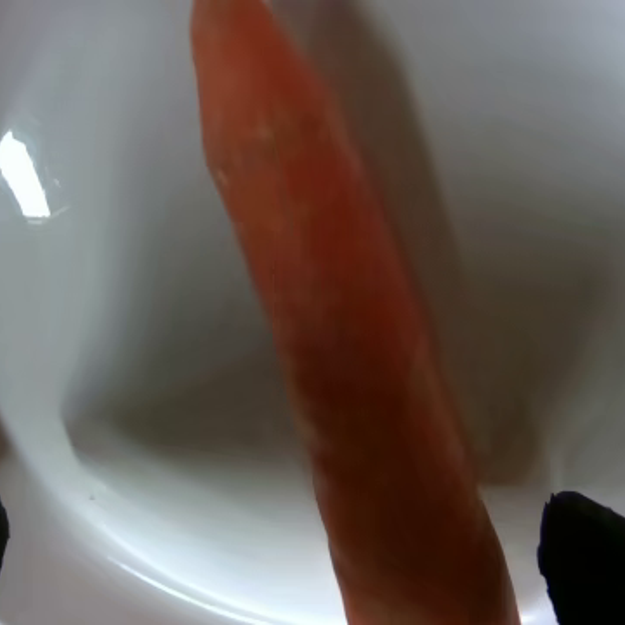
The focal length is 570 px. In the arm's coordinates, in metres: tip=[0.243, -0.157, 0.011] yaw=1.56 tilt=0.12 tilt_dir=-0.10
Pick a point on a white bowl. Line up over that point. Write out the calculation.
White bowl: pixel (23, 335)
Spot straight below the gripper: (271, 445)
Error right in the picture ≈ -0.043 m
Error up in the picture ≈ 0.025 m
Picture right, in the arm's axes = (cos(yaw), sin(yaw)) = (cos(1.56), sin(1.56)) = (0.011, 1.000)
Picture up, in the arm's axes = (-sin(yaw), cos(yaw)) = (-1.000, 0.011)
Move = error right × picture right + error up × picture up = -0.043 × (0.011, 1.000) + 0.025 × (-1.000, 0.011) = (-0.025, -0.043) m
Target = tip + move = (0.243, -0.157) + (-0.025, -0.043) = (0.218, -0.200) m
Distance to move = √((-0.025)² + (-0.043)²) = 0.050 m
Lined up before the move (within 0.02 m)? 0.050 ≥ 0.02, so no
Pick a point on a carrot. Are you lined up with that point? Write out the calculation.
Carrot: pixel (421, 572)
Spot straight below the gripper: (271, 445)
Error right in the picture ≈ 0.022 m
Error up in the picture ≈ 0.004 m
Picture right, in the arm's axes = (cos(yaw), sin(yaw)) = (cos(1.56), sin(1.56)) = (0.011, 1.000)
Picture up, in the arm's axes = (-sin(yaw), cos(yaw)) = (-1.000, 0.011)
Move = error right × picture right + error up × picture up = 0.022 × (0.011, 1.000) + 0.004 × (-1.000, 0.011) = (-0.004, 0.022) m
Target = tip + move = (0.243, -0.157) + (-0.004, 0.022) = (0.239, -0.135) m
Distance to move = √((-0.004)² + 0.022²) = 0.022 m
Lined up (within 0.02 m)? 0.022 ≥ 0.02, so no
